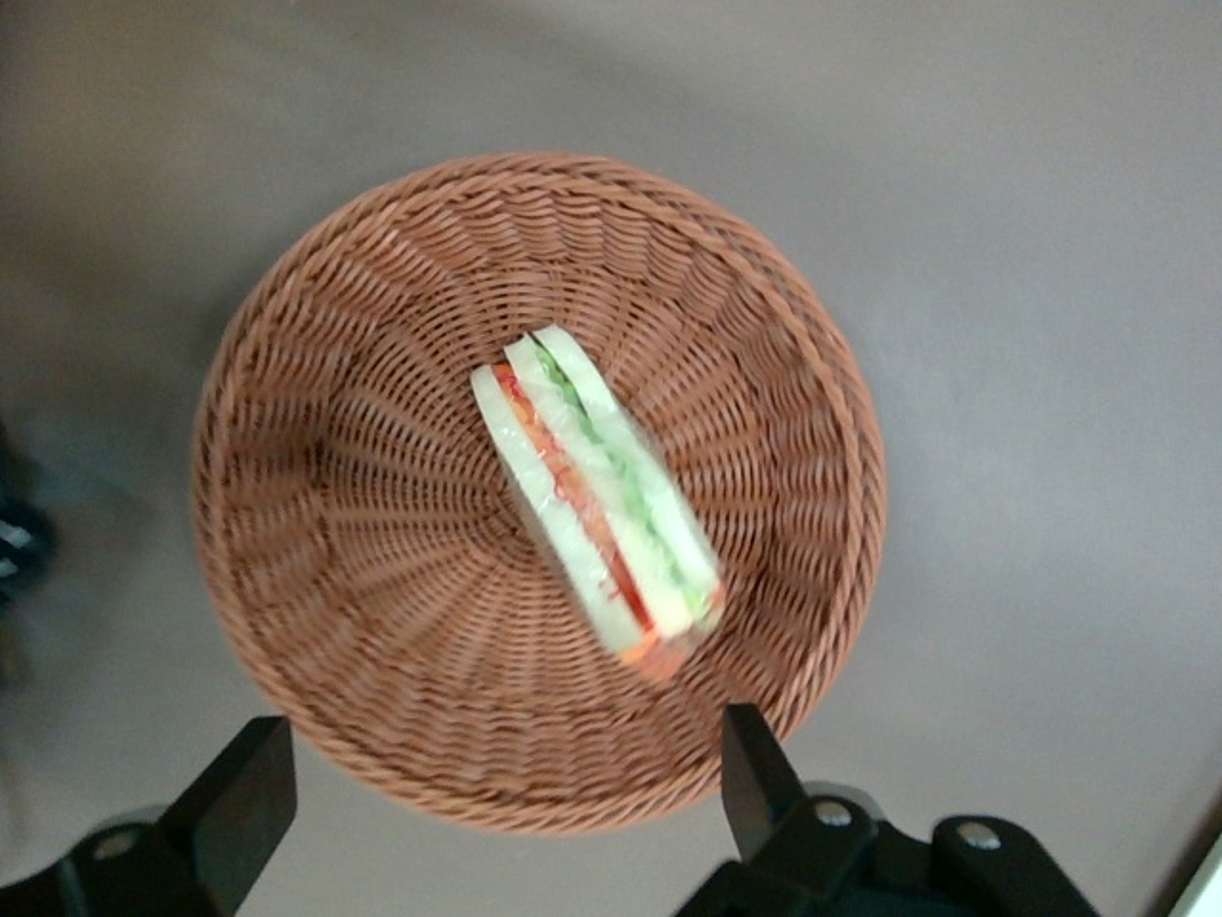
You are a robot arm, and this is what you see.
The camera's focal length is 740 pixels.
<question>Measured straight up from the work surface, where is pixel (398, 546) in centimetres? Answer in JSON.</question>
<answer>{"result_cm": 1.6}</answer>
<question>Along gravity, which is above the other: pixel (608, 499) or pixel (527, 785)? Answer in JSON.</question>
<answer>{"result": "pixel (608, 499)"}</answer>
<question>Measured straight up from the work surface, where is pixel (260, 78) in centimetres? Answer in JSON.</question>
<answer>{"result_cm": 0.0}</answer>
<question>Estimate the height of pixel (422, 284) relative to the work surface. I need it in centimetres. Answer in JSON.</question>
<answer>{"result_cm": 2.1}</answer>
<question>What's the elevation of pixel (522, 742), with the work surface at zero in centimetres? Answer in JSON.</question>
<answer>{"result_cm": 3.0}</answer>
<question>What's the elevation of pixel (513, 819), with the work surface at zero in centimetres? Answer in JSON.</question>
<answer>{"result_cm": 5.7}</answer>
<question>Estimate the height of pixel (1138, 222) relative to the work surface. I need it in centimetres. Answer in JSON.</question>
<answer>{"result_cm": 0.0}</answer>
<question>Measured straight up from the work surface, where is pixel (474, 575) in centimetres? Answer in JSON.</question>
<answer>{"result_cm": 1.8}</answer>
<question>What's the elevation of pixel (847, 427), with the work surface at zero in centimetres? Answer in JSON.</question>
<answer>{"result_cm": 6.0}</answer>
